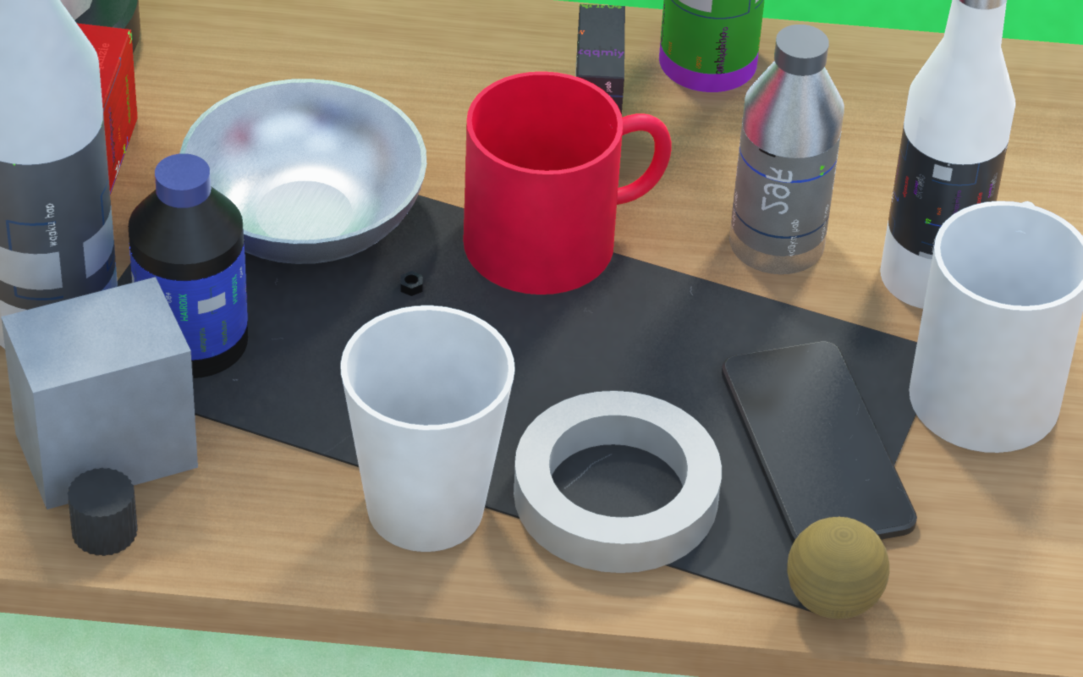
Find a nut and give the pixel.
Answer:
(412, 279)

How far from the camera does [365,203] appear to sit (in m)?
1.823

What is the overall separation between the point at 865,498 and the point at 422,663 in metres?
0.783

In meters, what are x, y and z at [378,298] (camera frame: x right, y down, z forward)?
(-0.095, -0.024, 1.773)

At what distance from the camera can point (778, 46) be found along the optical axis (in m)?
1.708

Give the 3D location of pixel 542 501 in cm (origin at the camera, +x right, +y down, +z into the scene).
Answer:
(0.1, 8.8, 163.3)

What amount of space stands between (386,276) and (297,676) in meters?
0.661

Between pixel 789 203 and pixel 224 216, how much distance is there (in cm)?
33.2

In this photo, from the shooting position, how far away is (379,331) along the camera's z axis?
5.271 ft

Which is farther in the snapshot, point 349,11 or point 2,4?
point 349,11

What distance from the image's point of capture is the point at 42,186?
1633mm

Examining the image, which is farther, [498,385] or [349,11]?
[349,11]

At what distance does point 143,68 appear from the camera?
1.914m

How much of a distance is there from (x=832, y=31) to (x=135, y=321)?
565mm

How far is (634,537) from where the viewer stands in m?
1.617

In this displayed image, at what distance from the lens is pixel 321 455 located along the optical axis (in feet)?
5.529

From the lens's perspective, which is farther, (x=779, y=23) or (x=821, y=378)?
(x=779, y=23)

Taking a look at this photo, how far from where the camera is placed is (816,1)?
2190 mm
